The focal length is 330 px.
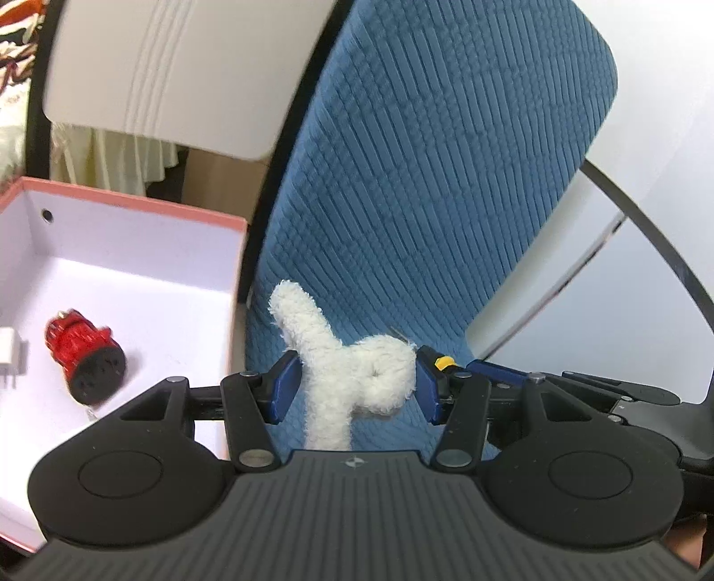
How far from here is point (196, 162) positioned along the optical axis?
88.4cm

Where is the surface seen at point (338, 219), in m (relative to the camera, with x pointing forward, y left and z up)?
(0.321, 0.017, 0.056)

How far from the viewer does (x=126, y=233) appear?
30.2 centimetres

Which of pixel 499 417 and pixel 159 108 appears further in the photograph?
pixel 159 108

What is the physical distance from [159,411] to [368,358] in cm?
8.8

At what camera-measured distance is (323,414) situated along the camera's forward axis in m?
0.116

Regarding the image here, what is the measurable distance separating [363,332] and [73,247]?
0.394 meters

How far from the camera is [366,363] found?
0.137 meters

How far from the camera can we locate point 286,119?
28.6cm

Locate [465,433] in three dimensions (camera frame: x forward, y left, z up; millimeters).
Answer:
(67, -25, -36)

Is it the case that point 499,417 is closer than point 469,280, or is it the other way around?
point 499,417

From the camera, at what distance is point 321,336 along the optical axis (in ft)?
0.465

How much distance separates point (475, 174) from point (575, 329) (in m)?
0.315

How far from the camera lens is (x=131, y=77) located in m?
0.219

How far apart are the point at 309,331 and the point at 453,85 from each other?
0.850ft

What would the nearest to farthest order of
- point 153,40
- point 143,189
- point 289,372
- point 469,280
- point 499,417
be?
point 499,417 < point 289,372 < point 153,40 < point 469,280 < point 143,189

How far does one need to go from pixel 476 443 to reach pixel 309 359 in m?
0.084

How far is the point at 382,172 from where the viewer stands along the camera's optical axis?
30.3 centimetres

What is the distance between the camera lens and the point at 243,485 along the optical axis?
4.9 cm

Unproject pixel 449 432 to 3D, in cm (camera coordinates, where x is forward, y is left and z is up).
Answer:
(6.8, -2.1, -3.6)

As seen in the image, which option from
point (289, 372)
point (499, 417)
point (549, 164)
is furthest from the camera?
point (549, 164)

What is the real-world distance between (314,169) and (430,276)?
0.211 meters

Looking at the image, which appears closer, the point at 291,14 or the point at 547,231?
the point at 291,14
